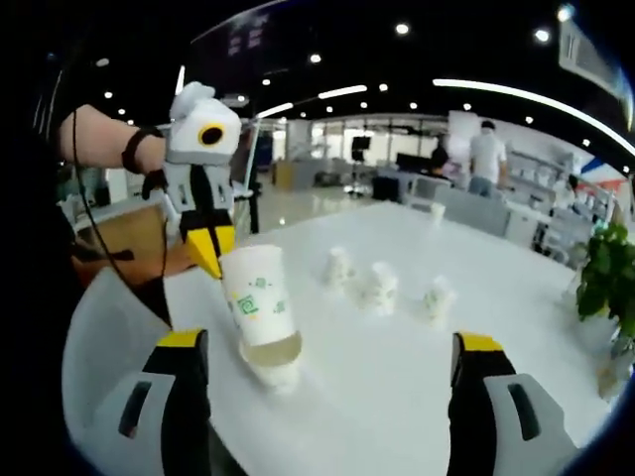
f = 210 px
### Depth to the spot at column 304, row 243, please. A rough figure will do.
Approximately 66cm

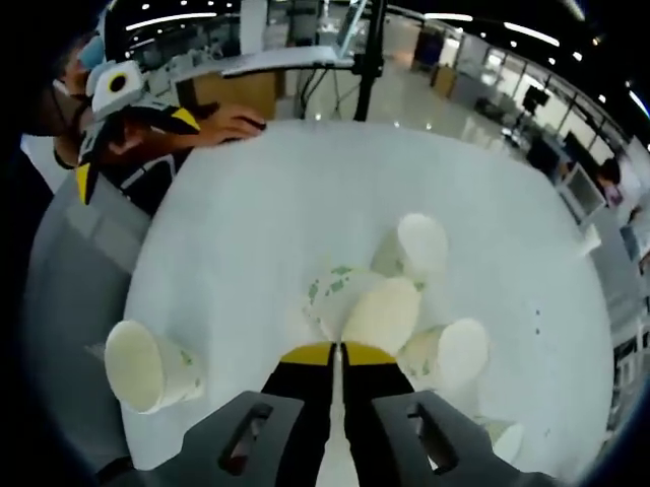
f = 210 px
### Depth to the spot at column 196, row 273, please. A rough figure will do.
Approximately 22cm

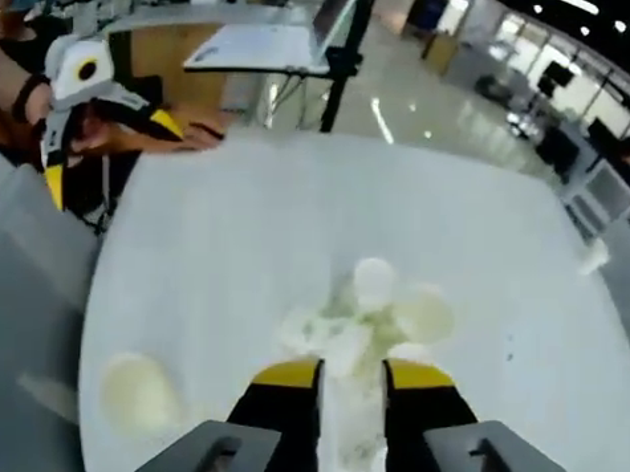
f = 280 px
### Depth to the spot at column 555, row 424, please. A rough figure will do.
Approximately 25cm

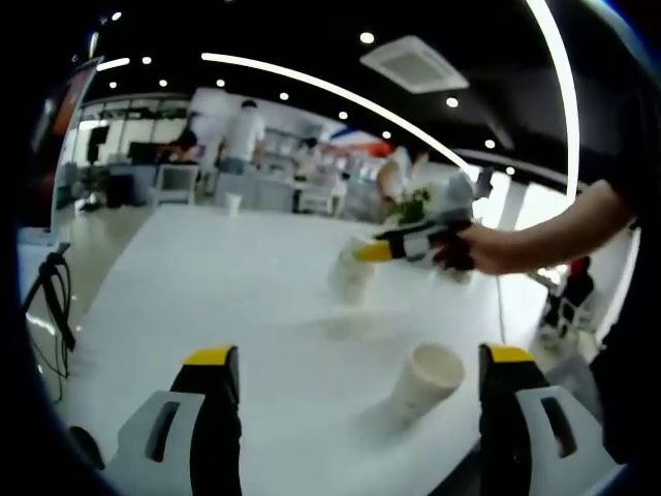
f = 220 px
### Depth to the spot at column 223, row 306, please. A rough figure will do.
Approximately 35cm

